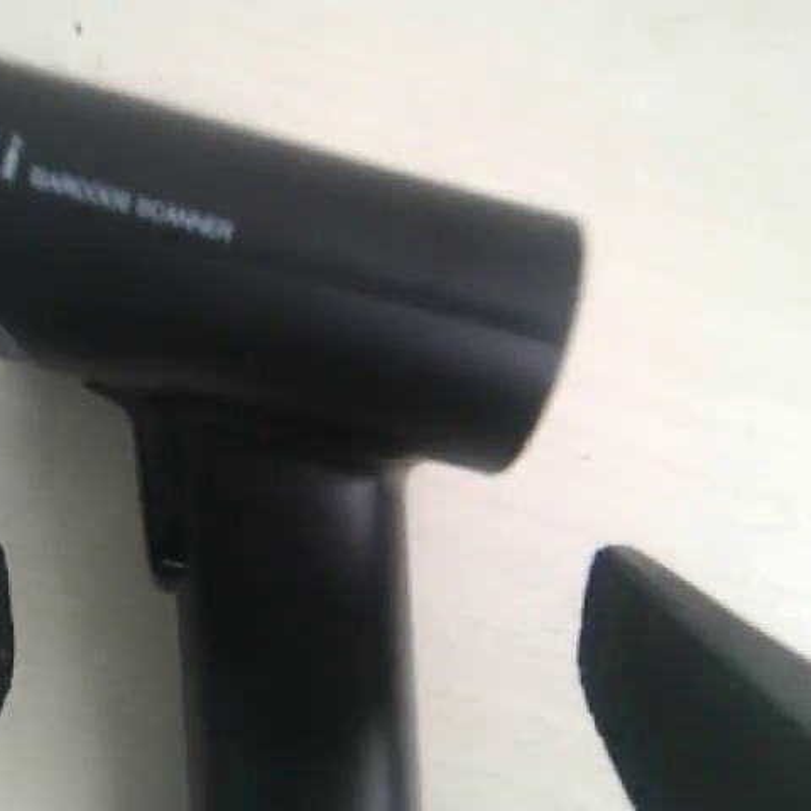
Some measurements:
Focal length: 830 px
What's the vertical misalignment between the gripper heading and the black barcode scanner at <232, 288>, seen in the wrist cam? (Unit: centimeters) Leave out the unit. Count up as positive.

4.6

